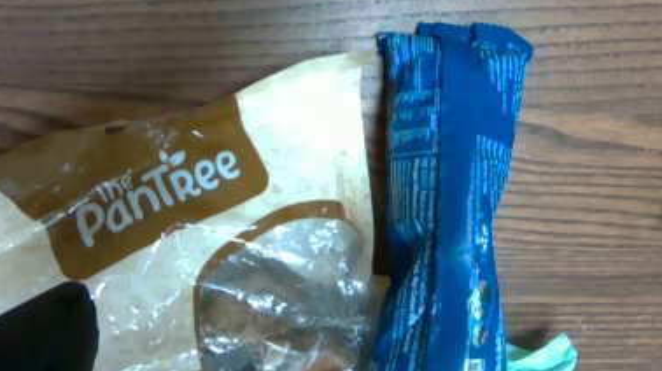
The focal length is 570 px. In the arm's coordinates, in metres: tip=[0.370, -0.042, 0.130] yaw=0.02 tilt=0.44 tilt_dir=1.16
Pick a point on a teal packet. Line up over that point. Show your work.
Teal packet: at (538, 370)
Going straight down, the gripper lands at: (325, 193)
Error right in the image: about 0.089 m
Error up in the image: about -0.079 m
Image right, in the arm's axes = (cos(yaw), sin(yaw)) = (cos(0.02), sin(0.02)) = (1.000, 0.020)
Image up, in the arm's axes = (-sin(yaw), cos(yaw)) = (-0.020, 1.000)
Move = error right * image right + error up * image up = 0.089 * (1.000, 0.020) + (-0.079) * (-0.020, 1.000) = (0.091, -0.077) m
Goal = tip + move = (0.370, -0.042) + (0.091, -0.077) = (0.461, -0.119) m
Length of the move = sqrt(0.091^2 + (-0.077)^2) = 0.119 m
Lined up already (within 0.02 m)? 0.119 >= 0.02, so no
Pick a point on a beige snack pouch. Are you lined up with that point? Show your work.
Beige snack pouch: at (193, 210)
Going straight down, the gripper lands at: (325, 193)
Error right in the image: about -0.044 m
Error up in the image: about -0.003 m
Image right, in the arm's axes = (cos(yaw), sin(yaw)) = (cos(0.02), sin(0.02)) = (1.000, 0.020)
Image up, in the arm's axes = (-sin(yaw), cos(yaw)) = (-0.020, 1.000)
Move = error right * image right + error up * image up = -0.044 * (1.000, 0.020) + (-0.003) * (-0.020, 1.000) = (-0.044, -0.004) m
Goal = tip + move = (0.370, -0.042) + (-0.044, -0.004) = (0.326, -0.046) m
Length of the move = sqrt((-0.044)^2 + (-0.004)^2) = 0.044 m
Lined up (within 0.02 m)? 0.044 >= 0.02, so no
